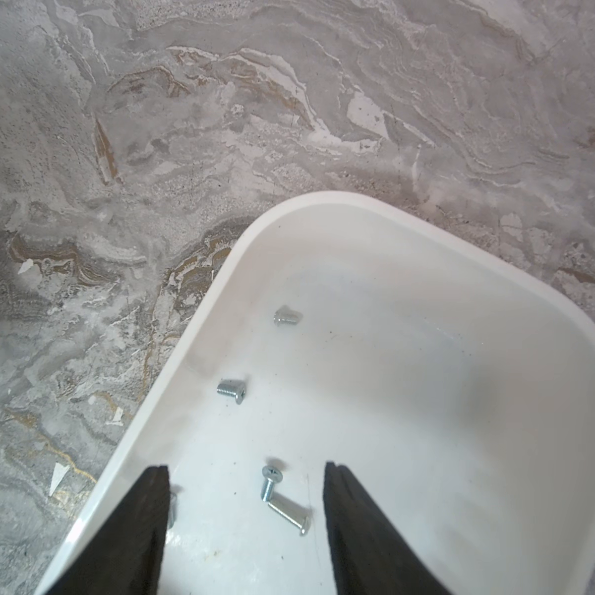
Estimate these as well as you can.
- Relative to where the hand is now, is the screw located at (273, 476) left or right?
= right
- Distance of the screw located at (273, 476) from the lens (meters)? Number only.
= 0.188
